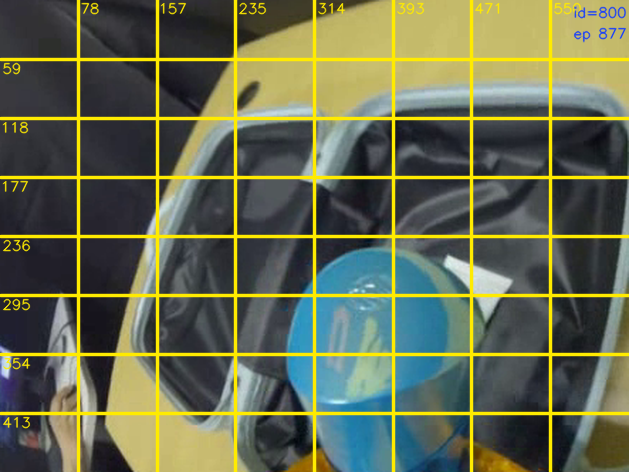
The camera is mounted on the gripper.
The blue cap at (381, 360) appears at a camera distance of 6.8 cm.
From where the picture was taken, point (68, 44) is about 58.0 cm away.
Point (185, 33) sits 62.7 cm from the camera.
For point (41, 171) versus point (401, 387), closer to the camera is point (401, 387).
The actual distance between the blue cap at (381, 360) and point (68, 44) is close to 73.6 cm.
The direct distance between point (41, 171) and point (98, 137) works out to 16.5 cm.
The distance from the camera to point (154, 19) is 58.6 cm.
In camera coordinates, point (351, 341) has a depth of 7.1 cm.
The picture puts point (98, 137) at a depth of 77.7 cm.
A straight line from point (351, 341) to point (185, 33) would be 69.7 cm long.
